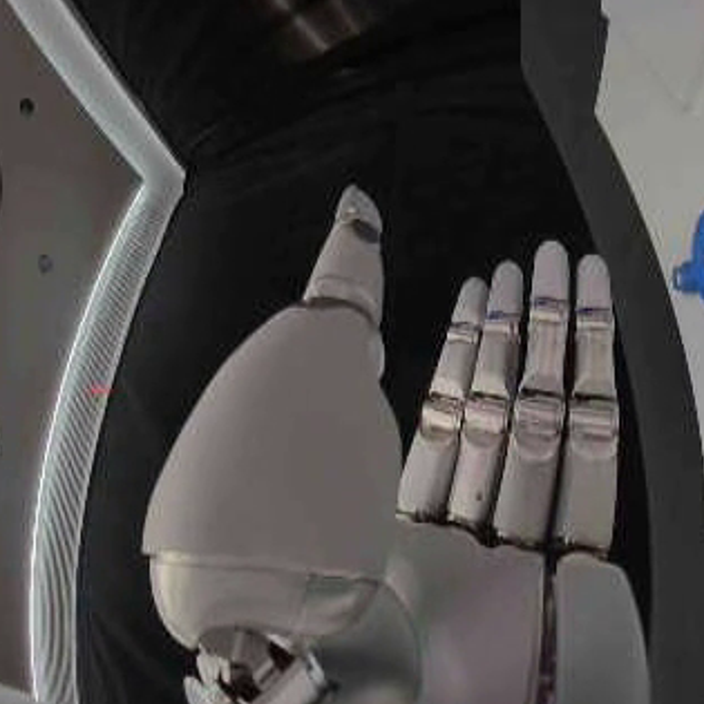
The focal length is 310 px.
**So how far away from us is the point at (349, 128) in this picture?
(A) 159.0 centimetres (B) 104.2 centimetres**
B

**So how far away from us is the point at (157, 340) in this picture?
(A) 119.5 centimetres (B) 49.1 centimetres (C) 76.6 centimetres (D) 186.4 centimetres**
A

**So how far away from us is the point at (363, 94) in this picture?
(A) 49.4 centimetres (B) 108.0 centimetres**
B

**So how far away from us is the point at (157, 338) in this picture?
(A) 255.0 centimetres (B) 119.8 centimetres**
B

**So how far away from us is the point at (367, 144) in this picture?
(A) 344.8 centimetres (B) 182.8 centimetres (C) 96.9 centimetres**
C

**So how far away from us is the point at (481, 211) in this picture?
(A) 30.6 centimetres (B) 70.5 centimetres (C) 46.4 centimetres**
B

